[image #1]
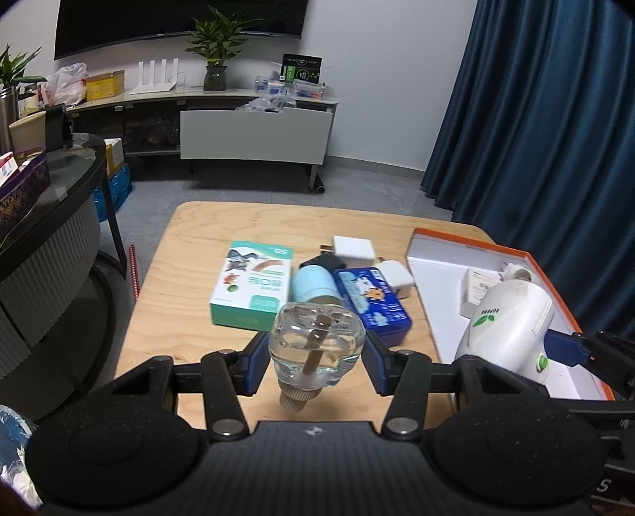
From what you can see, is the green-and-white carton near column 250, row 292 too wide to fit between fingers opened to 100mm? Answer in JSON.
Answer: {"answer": false}
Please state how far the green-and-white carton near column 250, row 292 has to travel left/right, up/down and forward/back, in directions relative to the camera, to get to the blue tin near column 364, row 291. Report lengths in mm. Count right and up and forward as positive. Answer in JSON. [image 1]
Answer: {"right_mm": 107, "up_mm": 0, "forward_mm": 27}
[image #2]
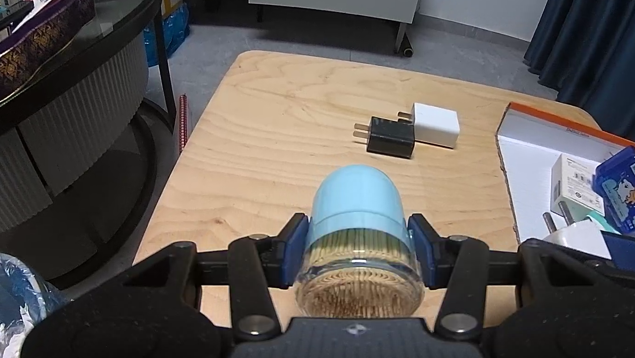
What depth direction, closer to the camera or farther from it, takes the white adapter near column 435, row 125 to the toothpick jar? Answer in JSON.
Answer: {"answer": "closer"}
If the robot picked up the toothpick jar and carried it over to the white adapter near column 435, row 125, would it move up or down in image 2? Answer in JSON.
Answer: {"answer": "up"}
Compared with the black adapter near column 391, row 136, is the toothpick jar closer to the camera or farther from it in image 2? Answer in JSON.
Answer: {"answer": "closer"}
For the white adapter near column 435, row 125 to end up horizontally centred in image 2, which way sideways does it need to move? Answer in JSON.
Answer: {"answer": "left"}
